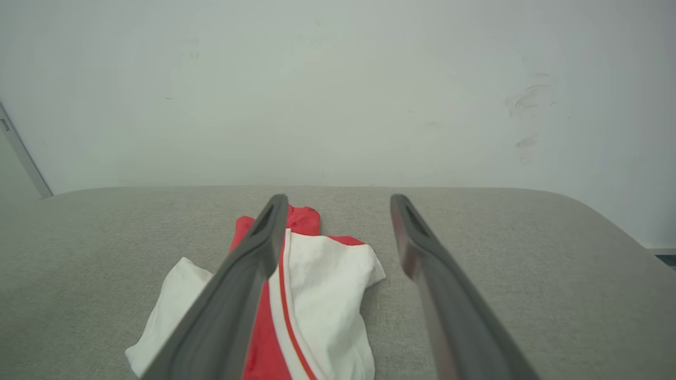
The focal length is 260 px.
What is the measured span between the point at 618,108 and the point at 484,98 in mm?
285

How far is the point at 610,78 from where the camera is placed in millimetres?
492

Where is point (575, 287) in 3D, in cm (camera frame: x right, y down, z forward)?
(23.6, 9.9, 24.2)

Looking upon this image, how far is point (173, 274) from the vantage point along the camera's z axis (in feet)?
0.84

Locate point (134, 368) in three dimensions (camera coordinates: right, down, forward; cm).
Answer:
(-15.9, 14.3, 19.2)

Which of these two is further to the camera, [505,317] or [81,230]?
[81,230]

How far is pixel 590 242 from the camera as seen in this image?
0.30m

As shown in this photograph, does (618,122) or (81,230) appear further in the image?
(618,122)

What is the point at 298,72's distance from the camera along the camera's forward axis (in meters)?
0.57

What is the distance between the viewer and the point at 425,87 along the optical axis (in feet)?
1.82

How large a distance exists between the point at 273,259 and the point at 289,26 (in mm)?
586

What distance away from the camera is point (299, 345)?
167mm

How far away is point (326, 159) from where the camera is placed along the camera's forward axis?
25.90 inches

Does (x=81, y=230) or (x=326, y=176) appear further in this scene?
(x=326, y=176)

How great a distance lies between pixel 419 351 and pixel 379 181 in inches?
19.34

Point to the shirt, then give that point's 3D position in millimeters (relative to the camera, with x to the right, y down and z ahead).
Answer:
(322, 285), at (-12, 81, 211)

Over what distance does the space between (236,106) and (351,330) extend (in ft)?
1.94

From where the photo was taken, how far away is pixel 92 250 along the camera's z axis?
13.04 inches
